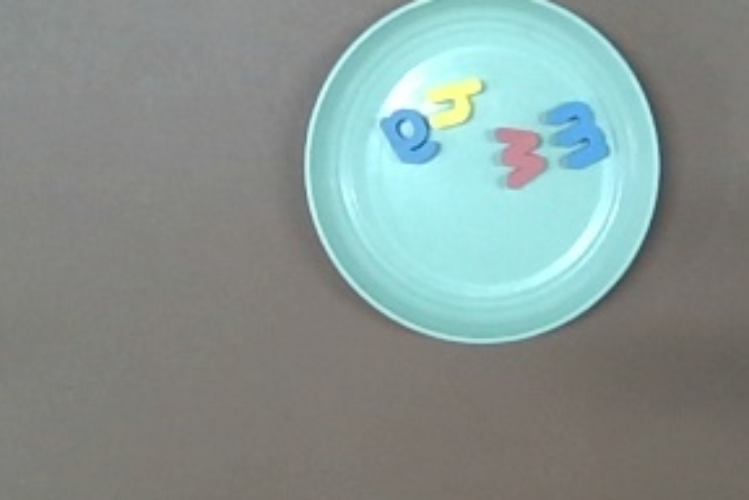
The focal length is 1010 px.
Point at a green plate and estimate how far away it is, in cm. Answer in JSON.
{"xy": [474, 243], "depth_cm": 58.9}
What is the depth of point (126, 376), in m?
0.610
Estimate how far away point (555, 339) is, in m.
0.603
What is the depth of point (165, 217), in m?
0.598
